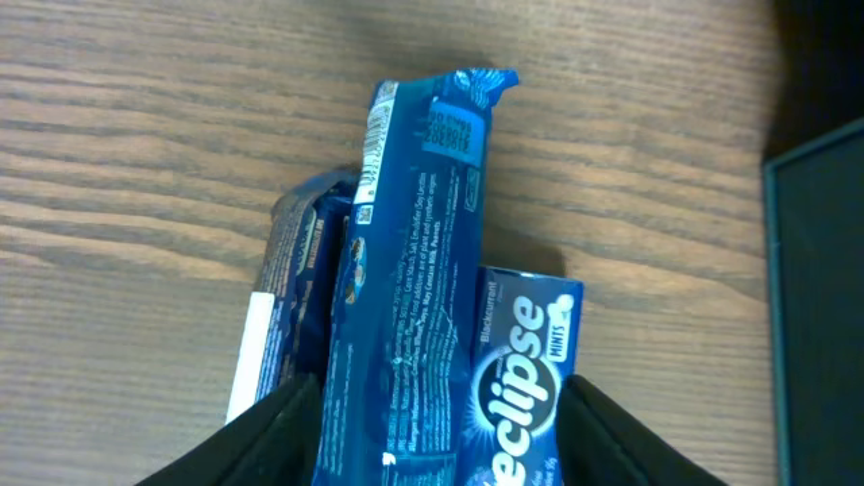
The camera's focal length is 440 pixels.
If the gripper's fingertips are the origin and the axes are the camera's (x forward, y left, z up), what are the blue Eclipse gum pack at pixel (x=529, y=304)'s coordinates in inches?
(2.2, -1.3, 0.5)
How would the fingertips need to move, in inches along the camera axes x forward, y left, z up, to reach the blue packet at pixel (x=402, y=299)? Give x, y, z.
(1.4, 0.3, 0.7)
